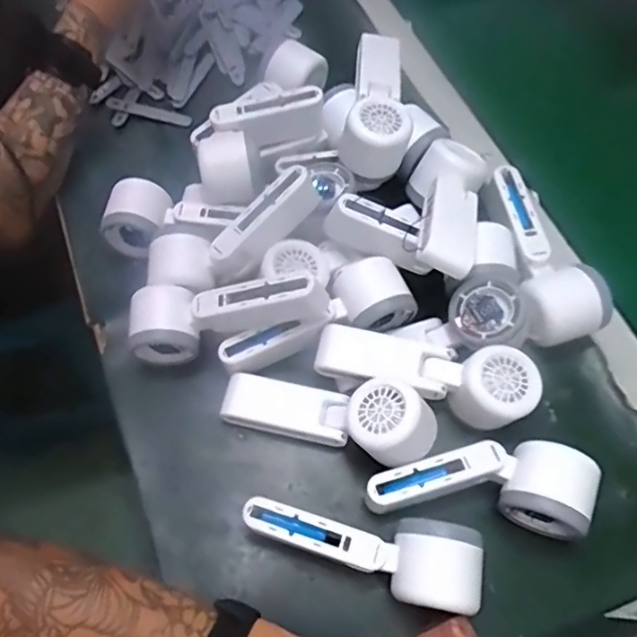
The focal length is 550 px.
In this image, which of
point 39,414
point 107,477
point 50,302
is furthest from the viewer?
point 107,477

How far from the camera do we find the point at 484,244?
1.567 feet

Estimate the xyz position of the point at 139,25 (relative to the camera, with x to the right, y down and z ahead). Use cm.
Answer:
(-19.5, -31.7, 59.8)

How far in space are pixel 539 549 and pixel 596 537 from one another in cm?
4.0

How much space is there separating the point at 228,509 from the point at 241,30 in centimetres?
51.3

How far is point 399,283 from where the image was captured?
18.01 inches

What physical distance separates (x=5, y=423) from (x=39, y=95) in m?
0.56

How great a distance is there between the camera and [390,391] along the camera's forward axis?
0.41 metres

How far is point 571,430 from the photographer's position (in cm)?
46.2

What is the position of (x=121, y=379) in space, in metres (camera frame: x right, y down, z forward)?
(-0.162, 0.051, 0.438)

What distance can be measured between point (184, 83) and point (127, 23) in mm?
93

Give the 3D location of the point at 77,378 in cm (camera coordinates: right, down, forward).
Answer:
(-39.5, 9.8, 86.6)

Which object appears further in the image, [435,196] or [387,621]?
[435,196]

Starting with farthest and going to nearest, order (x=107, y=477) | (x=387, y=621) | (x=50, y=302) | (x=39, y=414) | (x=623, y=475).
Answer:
(x=107, y=477) > (x=39, y=414) > (x=50, y=302) > (x=623, y=475) > (x=387, y=621)

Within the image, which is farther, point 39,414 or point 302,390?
point 39,414

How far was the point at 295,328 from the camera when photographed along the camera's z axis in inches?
17.45

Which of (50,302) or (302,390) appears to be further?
(50,302)

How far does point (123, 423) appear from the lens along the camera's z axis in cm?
43.8

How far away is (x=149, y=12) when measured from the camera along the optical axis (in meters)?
0.61

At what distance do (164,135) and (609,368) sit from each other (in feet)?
1.51

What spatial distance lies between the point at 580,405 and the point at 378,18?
1.587ft

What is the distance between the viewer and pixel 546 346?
472 millimetres

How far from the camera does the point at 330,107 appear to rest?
0.52m
